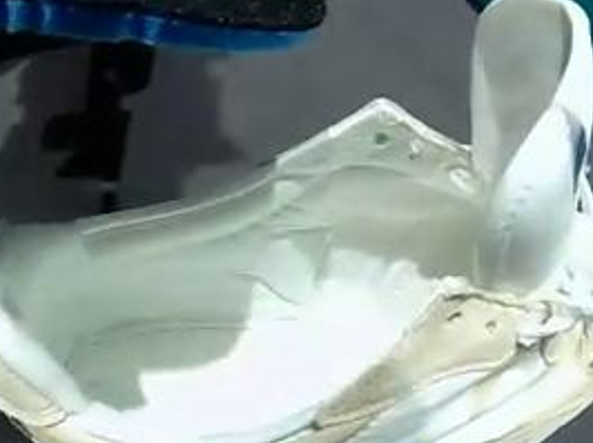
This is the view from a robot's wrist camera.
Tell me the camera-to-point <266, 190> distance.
142 mm
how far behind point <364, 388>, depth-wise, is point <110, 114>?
195 mm
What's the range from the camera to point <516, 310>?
111 mm
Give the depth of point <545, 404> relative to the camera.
151 mm
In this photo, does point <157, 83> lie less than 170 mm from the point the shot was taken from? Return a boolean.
False
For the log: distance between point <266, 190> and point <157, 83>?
216 mm
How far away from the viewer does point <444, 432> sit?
134 mm
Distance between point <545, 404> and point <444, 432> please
50 mm
